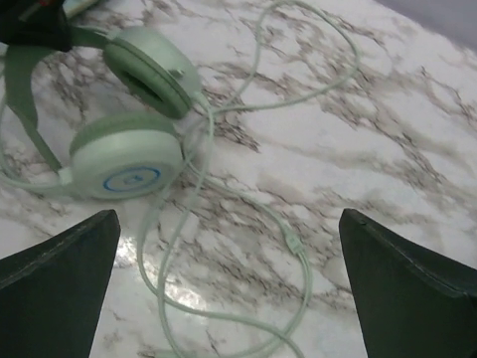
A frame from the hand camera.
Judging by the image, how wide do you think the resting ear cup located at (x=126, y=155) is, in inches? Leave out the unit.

3.4

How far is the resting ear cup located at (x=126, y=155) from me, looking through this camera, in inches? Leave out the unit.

11.7

